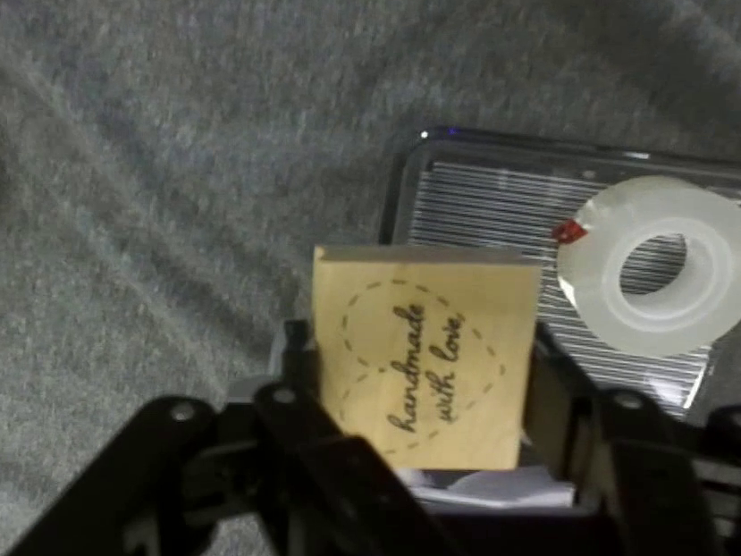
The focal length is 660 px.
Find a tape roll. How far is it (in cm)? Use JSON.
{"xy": [721, 256], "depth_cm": 20.9}
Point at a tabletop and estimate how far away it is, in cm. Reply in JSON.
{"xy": [105, 351], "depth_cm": 25.6}
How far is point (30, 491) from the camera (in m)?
0.284
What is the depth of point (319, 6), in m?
0.203
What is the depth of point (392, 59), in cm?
20.6
